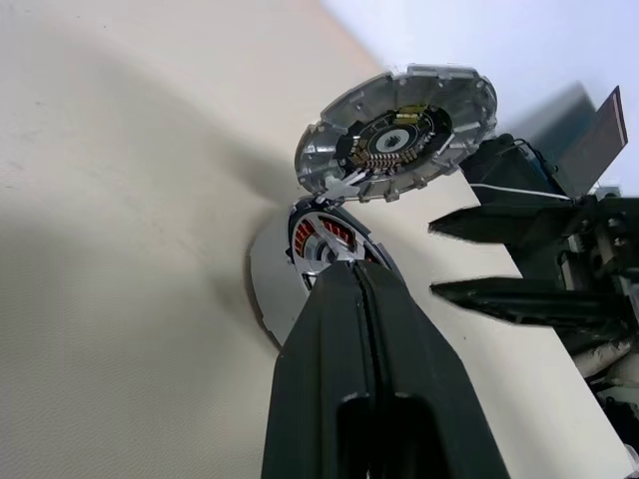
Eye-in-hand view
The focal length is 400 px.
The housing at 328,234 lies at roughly 0.194 m from the camera.
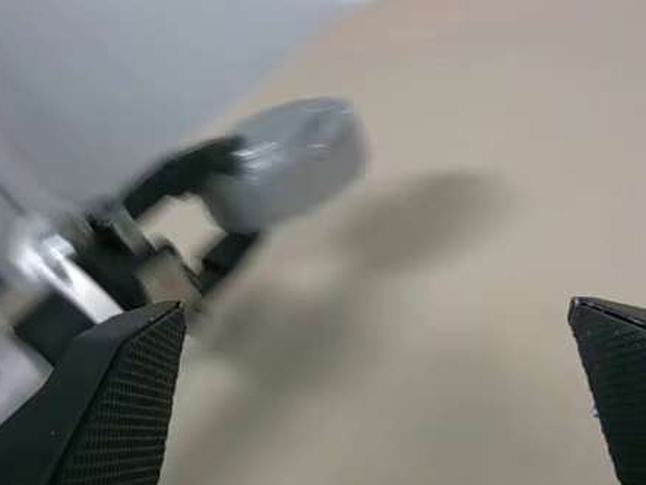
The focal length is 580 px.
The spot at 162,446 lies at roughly 0.090 m from the camera.
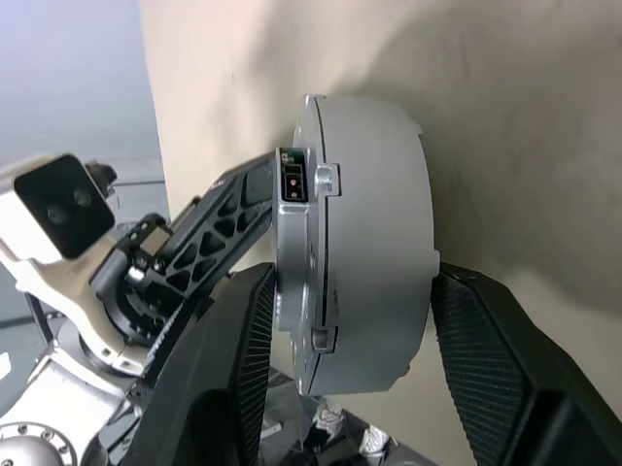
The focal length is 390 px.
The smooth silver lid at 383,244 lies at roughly 0.083 m from the camera.
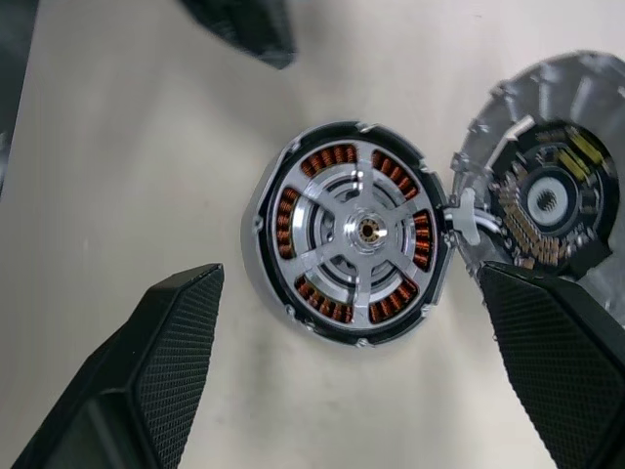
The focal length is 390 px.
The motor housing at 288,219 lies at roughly 0.155 m from the camera.
